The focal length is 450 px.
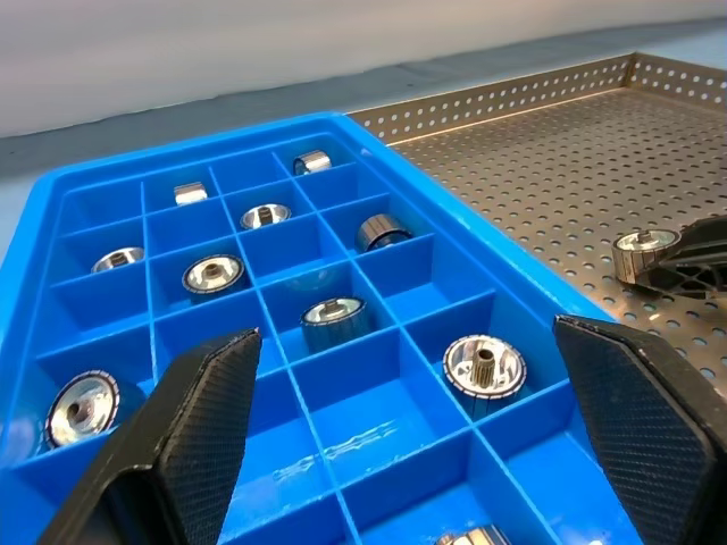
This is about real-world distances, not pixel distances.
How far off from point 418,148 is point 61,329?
1.118 ft

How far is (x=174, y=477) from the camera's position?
2.44 inches

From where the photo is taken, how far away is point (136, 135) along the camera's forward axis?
51.4 centimetres

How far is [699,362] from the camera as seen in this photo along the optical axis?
0.219 meters

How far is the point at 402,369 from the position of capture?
20.5 cm

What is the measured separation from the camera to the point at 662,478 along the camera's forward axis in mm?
68

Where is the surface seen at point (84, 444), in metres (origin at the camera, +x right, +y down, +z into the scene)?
(-0.100, 0.060, 0.158)

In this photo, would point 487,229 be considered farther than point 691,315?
No

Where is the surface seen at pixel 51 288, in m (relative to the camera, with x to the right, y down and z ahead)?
(-0.163, 0.006, 0.230)

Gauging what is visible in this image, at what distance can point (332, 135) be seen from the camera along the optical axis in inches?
14.08

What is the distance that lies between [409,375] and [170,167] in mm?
245

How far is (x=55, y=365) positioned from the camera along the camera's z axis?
195 millimetres

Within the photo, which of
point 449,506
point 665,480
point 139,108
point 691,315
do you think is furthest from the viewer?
point 139,108

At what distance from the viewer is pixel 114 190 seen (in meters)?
0.316

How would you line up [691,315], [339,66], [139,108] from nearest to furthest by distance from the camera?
[691,315]
[139,108]
[339,66]

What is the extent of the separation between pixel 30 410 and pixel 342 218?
0.185m

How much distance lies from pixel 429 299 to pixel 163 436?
0.681 feet

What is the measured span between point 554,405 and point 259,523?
0.374 ft

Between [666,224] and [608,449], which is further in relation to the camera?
[666,224]

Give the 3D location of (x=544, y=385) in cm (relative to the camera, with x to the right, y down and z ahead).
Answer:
(7.7, 4.7, 19.1)

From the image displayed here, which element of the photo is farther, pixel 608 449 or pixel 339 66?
pixel 339 66

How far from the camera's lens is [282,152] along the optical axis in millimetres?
355

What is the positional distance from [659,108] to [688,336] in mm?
357
